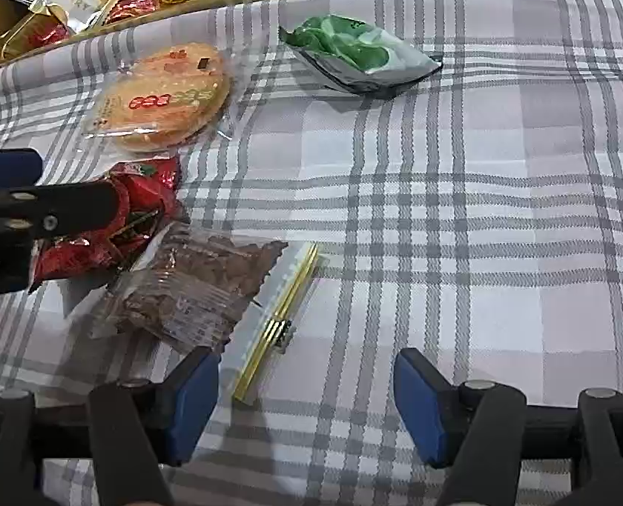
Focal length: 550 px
In this photo, of the spot at 221,257 and the spot at 70,64, the more distant one is the spot at 70,64.
Going straight from the spot at 221,257 to the spot at 70,64 covers 21.2cm.
From where the picture was taken, the spot at 380,478 is about 16.4cm away.
Between the spot at 7,346 and the spot at 531,315, the object deeper in the scene is the spot at 7,346.
In camera coordinates, the spot at 51,104 has a depth of 33.9cm.
